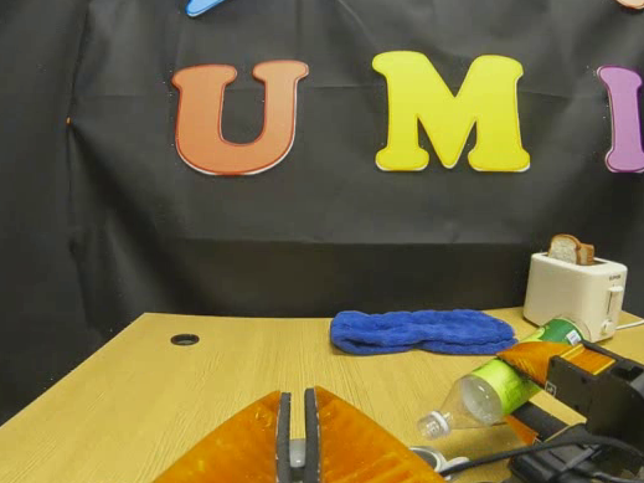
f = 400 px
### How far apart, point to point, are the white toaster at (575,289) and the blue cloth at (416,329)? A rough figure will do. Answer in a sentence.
Going straight from the white toaster at (575,289) to the blue cloth at (416,329) covers 30cm.

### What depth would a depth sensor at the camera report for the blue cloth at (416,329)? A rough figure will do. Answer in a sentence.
The blue cloth at (416,329) appears at a camera distance of 65cm.

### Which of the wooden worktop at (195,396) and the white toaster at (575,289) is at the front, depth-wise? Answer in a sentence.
When the wooden worktop at (195,396) and the white toaster at (575,289) are compared by distance to the camera, the closer is the wooden worktop.

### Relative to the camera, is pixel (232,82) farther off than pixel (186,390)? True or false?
True

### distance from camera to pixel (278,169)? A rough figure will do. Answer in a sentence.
Pixel (278,169) is at a depth of 79cm.

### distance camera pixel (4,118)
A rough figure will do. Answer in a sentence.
The distance between the camera and pixel (4,118) comes out to 59cm.

